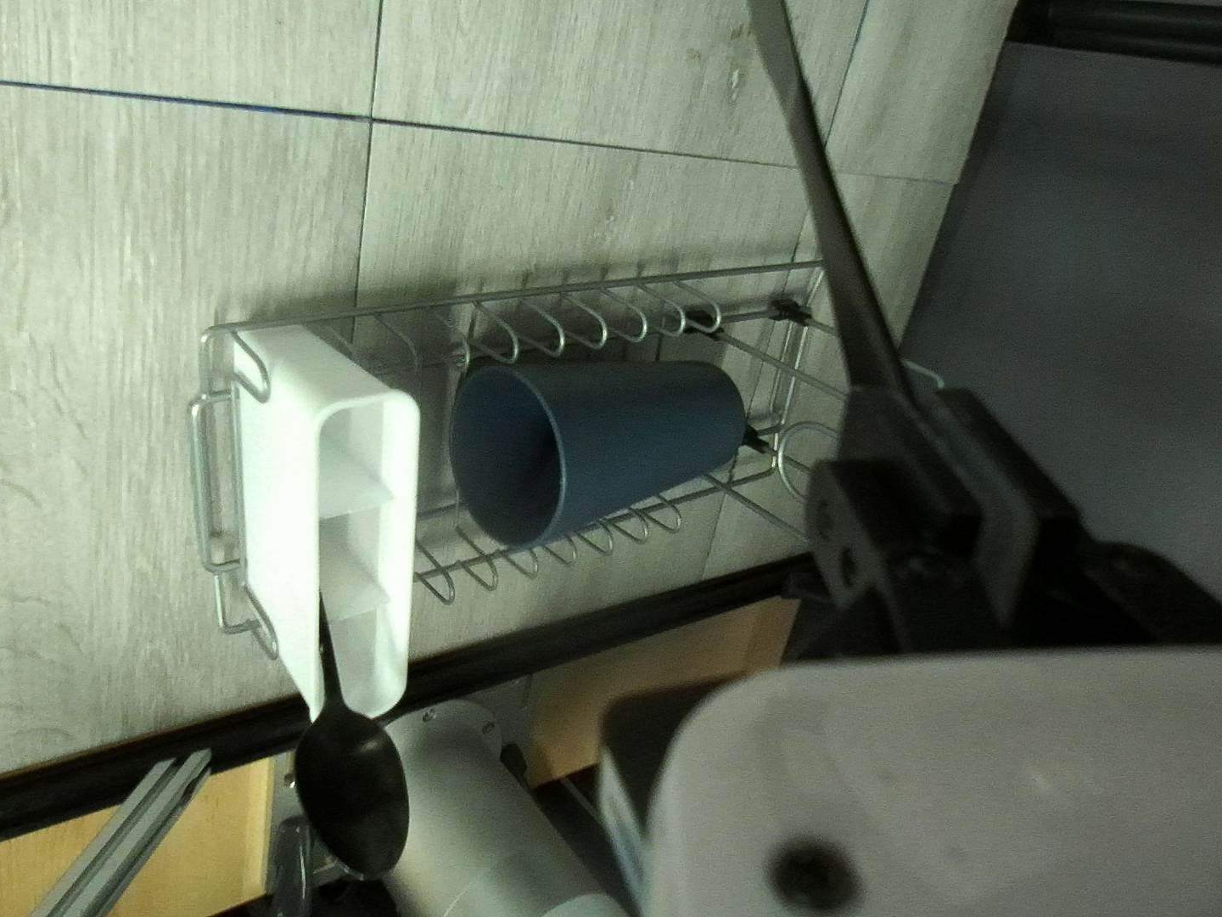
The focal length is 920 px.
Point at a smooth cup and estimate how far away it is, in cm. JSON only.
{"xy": [576, 434], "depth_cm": 42.0}
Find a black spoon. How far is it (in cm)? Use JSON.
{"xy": [350, 765], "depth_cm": 34.7}
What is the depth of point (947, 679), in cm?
8.3
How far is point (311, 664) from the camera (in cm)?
37.4
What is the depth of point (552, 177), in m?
0.46
